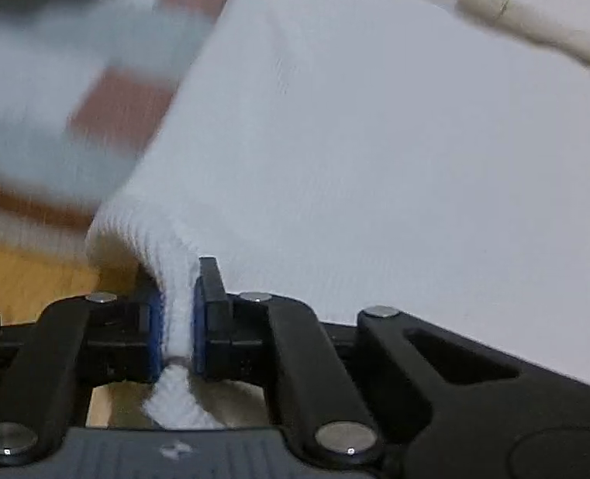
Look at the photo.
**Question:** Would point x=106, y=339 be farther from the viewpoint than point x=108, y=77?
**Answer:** no

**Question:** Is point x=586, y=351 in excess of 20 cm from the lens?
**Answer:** yes

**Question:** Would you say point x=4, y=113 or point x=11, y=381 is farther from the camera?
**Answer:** point x=4, y=113

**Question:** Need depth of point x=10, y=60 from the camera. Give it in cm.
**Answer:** about 27.9 cm

